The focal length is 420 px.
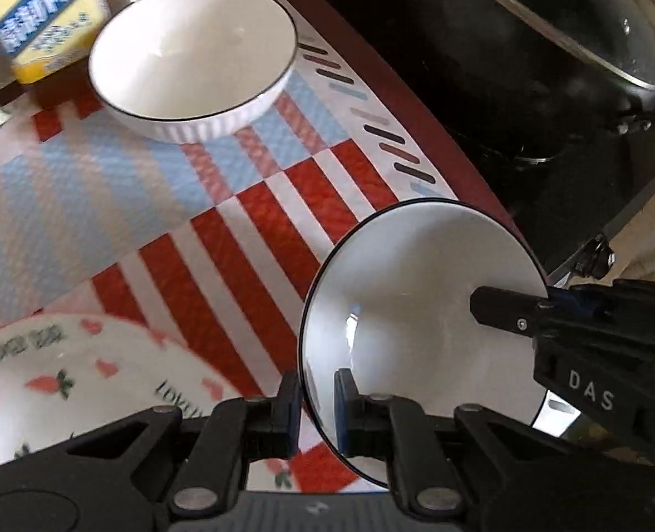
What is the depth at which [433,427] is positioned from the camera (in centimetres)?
8.7

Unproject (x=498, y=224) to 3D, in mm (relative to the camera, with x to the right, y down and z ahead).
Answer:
(69, -17, 158)

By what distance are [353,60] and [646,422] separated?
0.897ft

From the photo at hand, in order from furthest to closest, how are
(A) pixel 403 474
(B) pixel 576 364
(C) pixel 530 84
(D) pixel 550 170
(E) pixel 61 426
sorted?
1. (D) pixel 550 170
2. (C) pixel 530 84
3. (E) pixel 61 426
4. (B) pixel 576 364
5. (A) pixel 403 474

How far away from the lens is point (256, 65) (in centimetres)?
21.0

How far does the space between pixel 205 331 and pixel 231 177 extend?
88mm

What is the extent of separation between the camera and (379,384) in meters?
0.164

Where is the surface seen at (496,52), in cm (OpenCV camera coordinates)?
(10.1, -12.9, 21.0)

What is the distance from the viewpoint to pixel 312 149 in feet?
0.795

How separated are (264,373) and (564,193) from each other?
294mm

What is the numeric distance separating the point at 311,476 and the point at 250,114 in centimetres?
18.1

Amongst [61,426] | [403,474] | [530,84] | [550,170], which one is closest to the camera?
[403,474]

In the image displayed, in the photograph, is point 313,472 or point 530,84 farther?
point 530,84

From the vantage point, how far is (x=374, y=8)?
33.6 centimetres

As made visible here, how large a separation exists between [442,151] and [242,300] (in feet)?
0.511

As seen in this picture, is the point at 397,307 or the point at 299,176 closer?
the point at 397,307

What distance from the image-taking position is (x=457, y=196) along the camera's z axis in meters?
0.247

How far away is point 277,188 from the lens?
0.231 metres

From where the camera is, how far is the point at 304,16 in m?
0.276

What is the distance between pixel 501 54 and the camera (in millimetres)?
209

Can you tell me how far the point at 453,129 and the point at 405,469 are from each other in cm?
27.8

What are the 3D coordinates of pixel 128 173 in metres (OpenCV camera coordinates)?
(-0.116, -0.055, 0.219)

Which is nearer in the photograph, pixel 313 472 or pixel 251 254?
pixel 313 472
